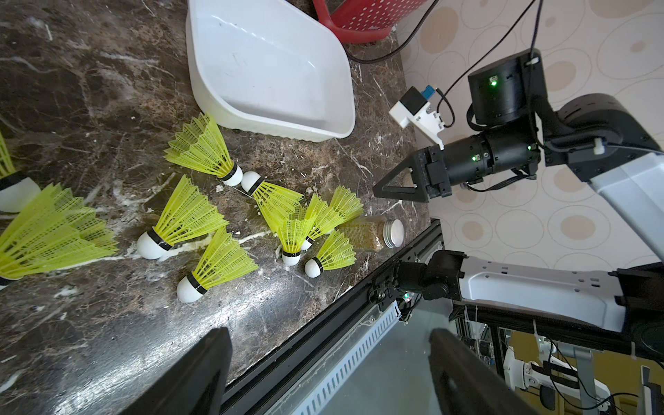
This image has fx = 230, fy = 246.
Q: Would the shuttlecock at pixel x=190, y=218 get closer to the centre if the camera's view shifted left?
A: Yes.
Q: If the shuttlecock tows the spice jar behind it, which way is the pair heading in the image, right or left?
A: Left.
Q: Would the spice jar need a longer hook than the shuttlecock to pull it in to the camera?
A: Yes.
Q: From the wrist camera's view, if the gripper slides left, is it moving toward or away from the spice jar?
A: Away from.
